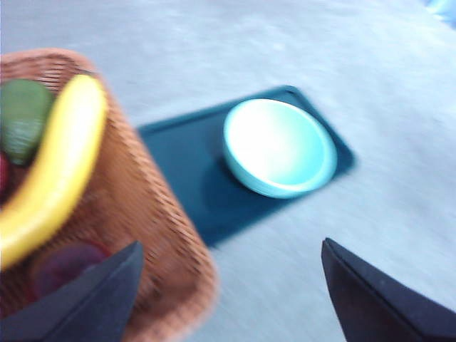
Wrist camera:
Input: The wicker basket at (127, 204) is fixed in place; which horizontal direction should the bowl at (279, 151) be shifted to reach it?
Output: left
Input: Horizontally in the image, is the green fruit at (26, 99) on the left or the right of the bowl at (279, 151)?
Output: left
Input: Toward the green fruit at (26, 99), does the bowl at (279, 151) need to move up or down in the image?
Output: up
Input: Assuming the wicker basket at (127, 204) stays put, should the green fruit at (26, 99) be carried down or up in the picture to reach it?
Output: down
